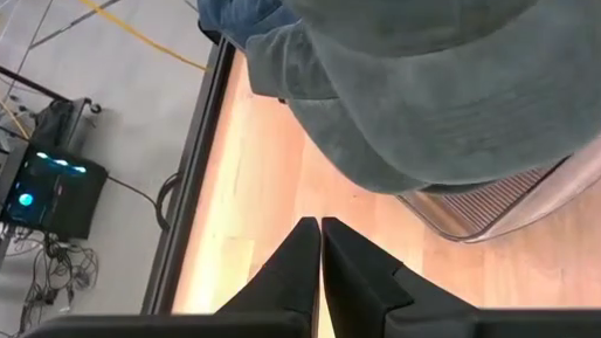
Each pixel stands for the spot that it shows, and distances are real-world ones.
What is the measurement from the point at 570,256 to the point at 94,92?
3.253 m

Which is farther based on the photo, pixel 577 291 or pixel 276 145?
pixel 276 145

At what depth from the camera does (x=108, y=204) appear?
7.337ft

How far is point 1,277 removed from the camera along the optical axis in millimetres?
2588

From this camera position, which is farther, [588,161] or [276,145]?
[276,145]

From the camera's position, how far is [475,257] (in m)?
0.309

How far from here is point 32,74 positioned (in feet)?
12.637

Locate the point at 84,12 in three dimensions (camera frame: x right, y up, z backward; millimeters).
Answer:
(-2182, 1586, -3651)

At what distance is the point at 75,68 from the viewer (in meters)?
3.296

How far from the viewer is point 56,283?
223.9 cm

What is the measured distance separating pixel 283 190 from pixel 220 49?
0.287 m

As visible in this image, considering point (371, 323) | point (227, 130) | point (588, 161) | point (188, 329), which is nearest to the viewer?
point (188, 329)

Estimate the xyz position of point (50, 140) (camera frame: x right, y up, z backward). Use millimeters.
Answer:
(-1733, 195, -2506)

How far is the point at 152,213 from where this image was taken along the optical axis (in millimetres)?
1978

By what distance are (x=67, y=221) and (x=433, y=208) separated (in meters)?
2.422

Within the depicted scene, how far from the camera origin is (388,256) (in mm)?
79

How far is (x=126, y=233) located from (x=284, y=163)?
1.875 meters

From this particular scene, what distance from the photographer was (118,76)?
2763mm

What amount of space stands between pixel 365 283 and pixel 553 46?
0.432 feet

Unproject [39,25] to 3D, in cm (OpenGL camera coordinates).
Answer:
(-313.5, 172.7, -429.2)

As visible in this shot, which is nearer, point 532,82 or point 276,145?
point 532,82

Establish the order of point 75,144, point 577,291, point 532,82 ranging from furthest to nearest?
point 75,144 → point 577,291 → point 532,82

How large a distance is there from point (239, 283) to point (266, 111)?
8.69 inches
